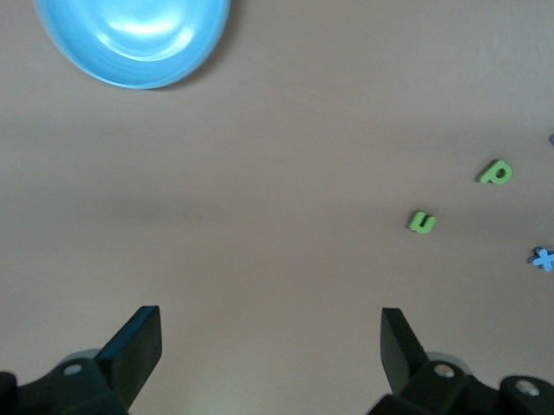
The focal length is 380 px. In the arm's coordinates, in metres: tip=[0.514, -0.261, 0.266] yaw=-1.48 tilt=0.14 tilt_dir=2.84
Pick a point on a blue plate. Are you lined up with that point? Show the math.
Blue plate: pixel (137, 17)
Where the gripper would land: (297, 189)
Offset right in the image: about -0.164 m
Offset up in the image: about 0.191 m
Image right, in the arm's axes = (cos(yaw), sin(yaw)) = (cos(-1.48), sin(-1.48)) = (0.091, -0.996)
Image up, in the arm's axes = (-sin(yaw), cos(yaw)) = (0.996, 0.091)
Move = offset right * image right + offset up * image up = -0.164 * (0.091, -0.996) + 0.191 * (0.996, 0.091) = (0.175, 0.181) m
Target = tip + move = (0.514, -0.261) + (0.175, 0.181) = (0.689, -0.080) m
Distance to move = sqrt(0.175^2 + 0.181^2) = 0.252 m
Lined up (within 0.02 m)? 0.252 >= 0.02, so no
